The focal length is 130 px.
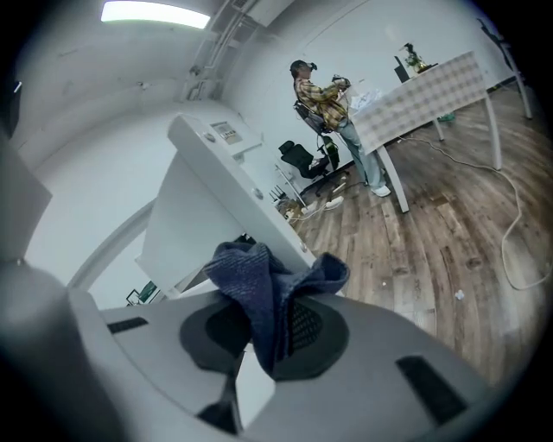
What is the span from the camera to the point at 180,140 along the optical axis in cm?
8.2

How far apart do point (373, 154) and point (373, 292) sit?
1117mm

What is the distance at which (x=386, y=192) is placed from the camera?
3.046 ft

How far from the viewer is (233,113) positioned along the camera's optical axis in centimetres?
225.9

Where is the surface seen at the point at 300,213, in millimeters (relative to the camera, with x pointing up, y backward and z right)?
(115, -1960, 444)

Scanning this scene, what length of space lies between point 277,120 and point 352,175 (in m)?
1.650

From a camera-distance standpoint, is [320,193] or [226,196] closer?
[226,196]

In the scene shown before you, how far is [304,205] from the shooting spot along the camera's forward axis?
6.130 ft

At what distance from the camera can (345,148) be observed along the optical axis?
1.895 metres

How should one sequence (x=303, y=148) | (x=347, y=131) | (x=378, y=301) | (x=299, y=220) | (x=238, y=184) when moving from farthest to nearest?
(x=303, y=148) > (x=299, y=220) > (x=347, y=131) > (x=378, y=301) > (x=238, y=184)

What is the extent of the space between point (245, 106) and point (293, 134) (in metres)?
1.162

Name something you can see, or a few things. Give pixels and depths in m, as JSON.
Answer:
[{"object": "person", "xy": [325, 104], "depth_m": 0.894}]

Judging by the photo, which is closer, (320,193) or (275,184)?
(320,193)

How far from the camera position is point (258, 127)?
7.644 ft

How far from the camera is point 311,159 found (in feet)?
6.897

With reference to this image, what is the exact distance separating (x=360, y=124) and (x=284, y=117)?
2009mm

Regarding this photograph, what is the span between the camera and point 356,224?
98.9cm

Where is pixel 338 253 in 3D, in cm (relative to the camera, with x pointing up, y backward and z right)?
(-24.5, -91.9, 51.2)
